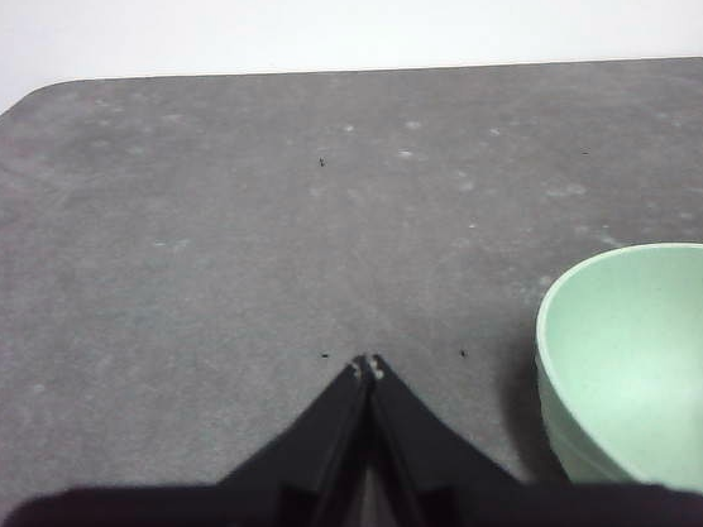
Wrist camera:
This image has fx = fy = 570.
Between the surface at 637,339 and the surface at 39,127, the distance is 61.5 cm.
For the surface at 242,268 versus the surface at 301,143, the deeper object is the surface at 301,143.
Measured from the camera, the surface at 637,339 is 26.1 cm away.
The vector from the surface at 140,295 to the surface at 312,411 has a length of 29.0 cm.
The nearer to the camera, of the surface at 39,127 and the surface at 312,411, is the surface at 312,411.
The picture puts the surface at 176,330 at a depth of 33.5 cm.
